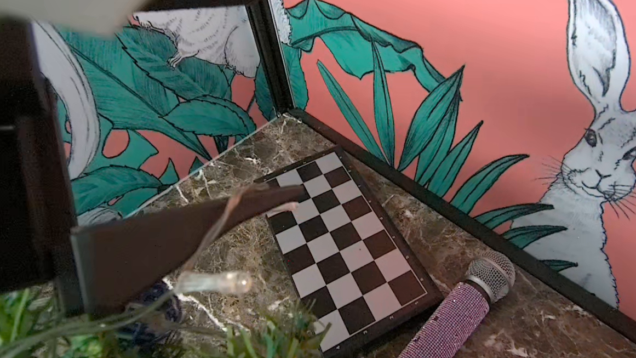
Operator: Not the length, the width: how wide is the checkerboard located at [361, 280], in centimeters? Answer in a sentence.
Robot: Measured across, the checkerboard located at [361, 280] comes to 13.9 centimeters.
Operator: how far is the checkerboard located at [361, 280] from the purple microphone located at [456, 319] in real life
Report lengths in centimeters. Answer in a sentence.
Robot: The real-world distance between the purple microphone located at [456, 319] and the checkerboard located at [361, 280] is approximately 11.1 centimeters.
